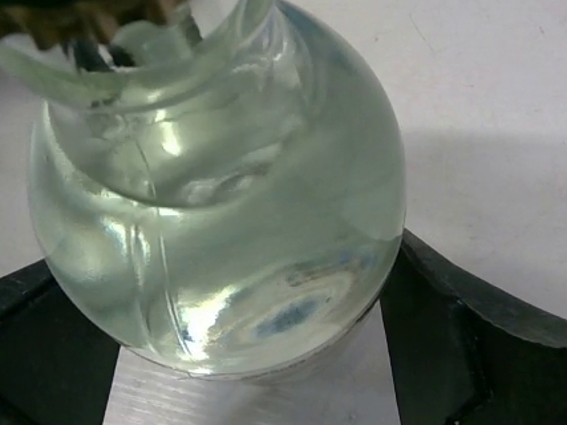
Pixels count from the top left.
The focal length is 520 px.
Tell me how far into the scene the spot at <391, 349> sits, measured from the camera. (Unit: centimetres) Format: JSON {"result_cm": 13.3}
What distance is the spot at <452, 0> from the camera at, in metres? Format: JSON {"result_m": 0.220}
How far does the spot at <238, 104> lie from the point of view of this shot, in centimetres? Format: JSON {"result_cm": 7.9}
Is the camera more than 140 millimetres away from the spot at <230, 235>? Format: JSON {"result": false}
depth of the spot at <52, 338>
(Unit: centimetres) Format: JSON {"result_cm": 9.6}
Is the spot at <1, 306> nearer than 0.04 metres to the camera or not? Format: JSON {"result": false}
